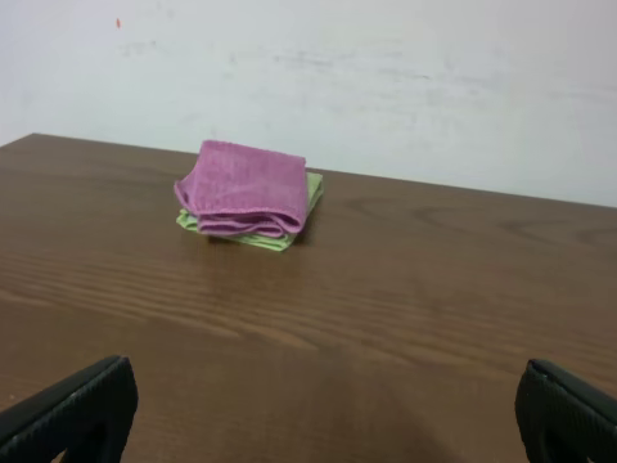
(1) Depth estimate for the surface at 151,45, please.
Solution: 0.620 m
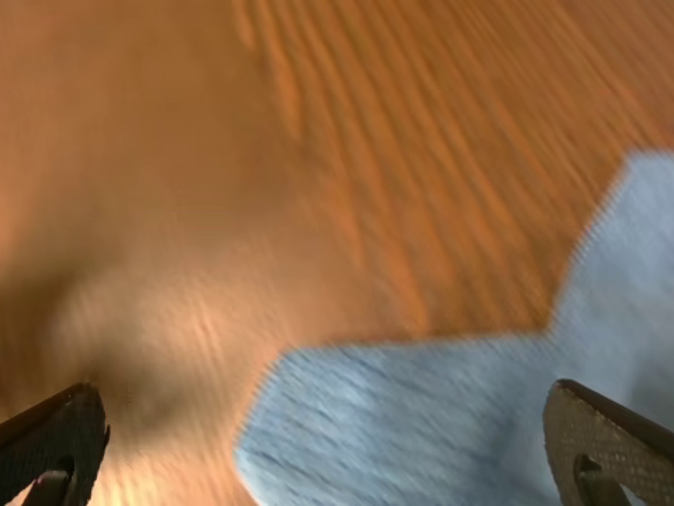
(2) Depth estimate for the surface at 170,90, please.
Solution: 0.242 m
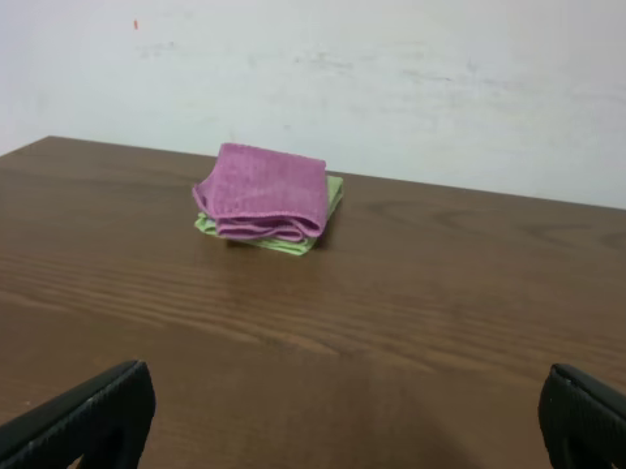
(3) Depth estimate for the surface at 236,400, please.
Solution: 0.288 m
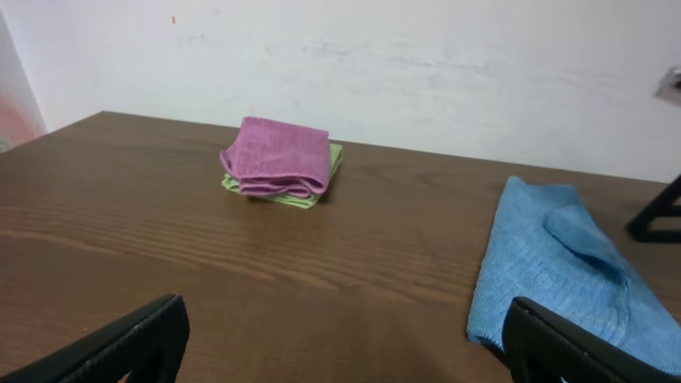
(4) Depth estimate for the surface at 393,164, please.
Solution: 0.565 m
